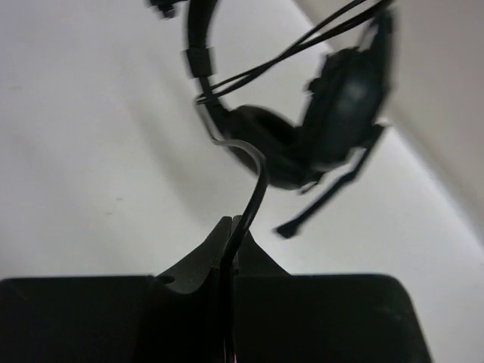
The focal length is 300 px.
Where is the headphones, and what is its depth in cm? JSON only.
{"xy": [350, 88], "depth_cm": 19.9}
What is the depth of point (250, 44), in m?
0.58
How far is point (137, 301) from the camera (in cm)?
3.2
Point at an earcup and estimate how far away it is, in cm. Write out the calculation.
Location: (254, 125)
Edge pixels: (237, 109), (308, 182)
Size in the image = sqrt((308 - 237)**2 + (182 - 109)**2) = 102 px
Actual size ~ 8.9 cm
Distance from the camera = focal length * actual size / size in the image = 300 * 8.9 / 102 = 26.2 cm
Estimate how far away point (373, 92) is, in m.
0.20
